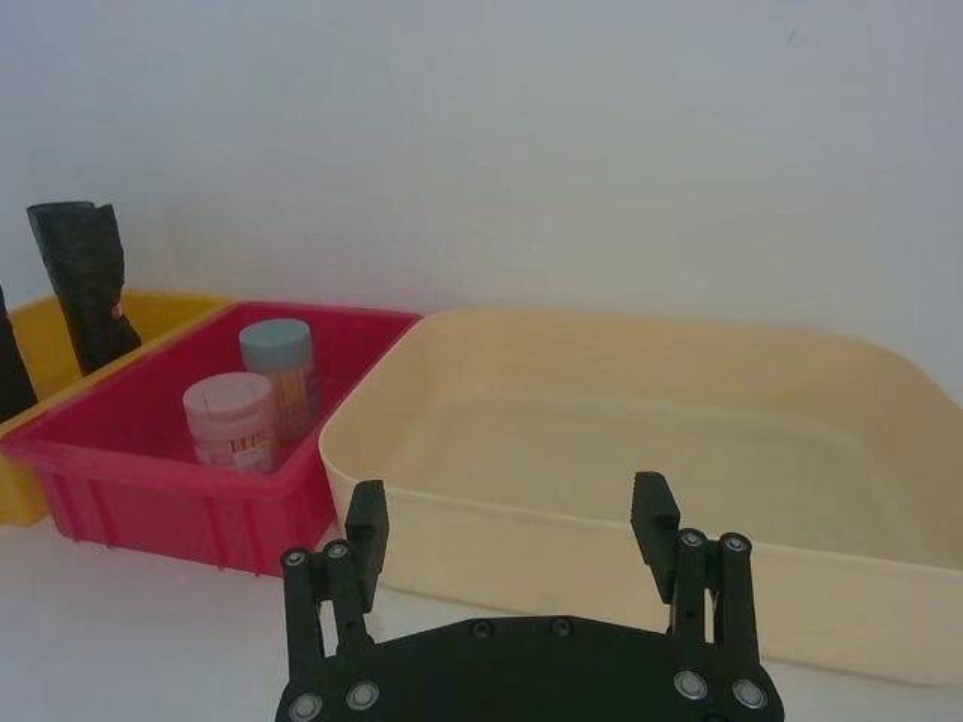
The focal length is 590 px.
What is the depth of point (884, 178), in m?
0.390
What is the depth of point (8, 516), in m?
0.363
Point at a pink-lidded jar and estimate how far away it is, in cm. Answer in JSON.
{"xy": [229, 406], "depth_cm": 33.4}
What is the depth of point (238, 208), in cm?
54.5
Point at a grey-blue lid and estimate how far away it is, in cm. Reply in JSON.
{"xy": [276, 345], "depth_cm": 41.0}
